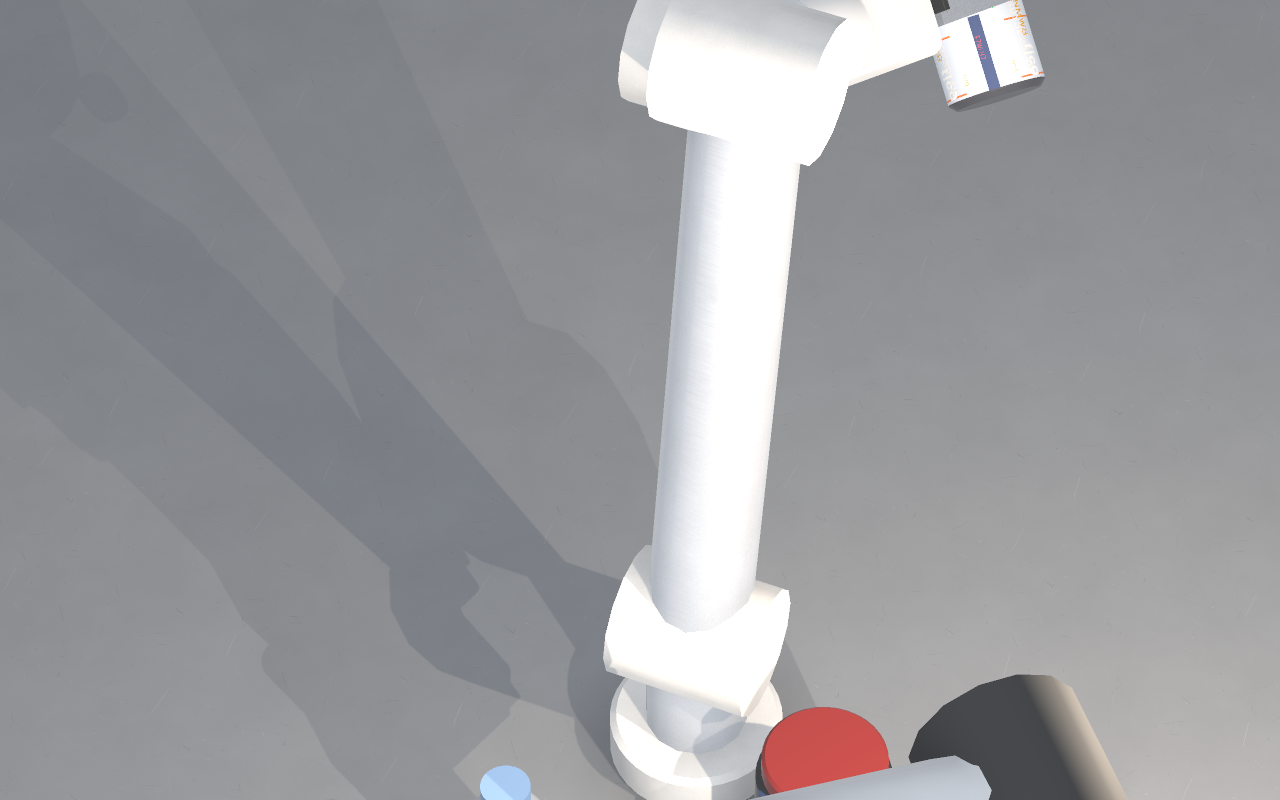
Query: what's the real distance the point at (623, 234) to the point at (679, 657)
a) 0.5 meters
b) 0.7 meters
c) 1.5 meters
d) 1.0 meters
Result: a
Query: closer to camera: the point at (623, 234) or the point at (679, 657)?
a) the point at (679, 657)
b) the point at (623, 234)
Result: a
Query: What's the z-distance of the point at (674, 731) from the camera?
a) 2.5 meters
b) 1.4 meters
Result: a
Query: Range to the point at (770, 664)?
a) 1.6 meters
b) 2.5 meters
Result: b
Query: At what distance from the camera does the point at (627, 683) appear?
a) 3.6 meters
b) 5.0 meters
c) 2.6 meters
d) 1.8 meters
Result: c
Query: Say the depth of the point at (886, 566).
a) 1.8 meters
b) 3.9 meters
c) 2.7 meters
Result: c
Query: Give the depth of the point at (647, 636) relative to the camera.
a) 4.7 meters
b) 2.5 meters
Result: b
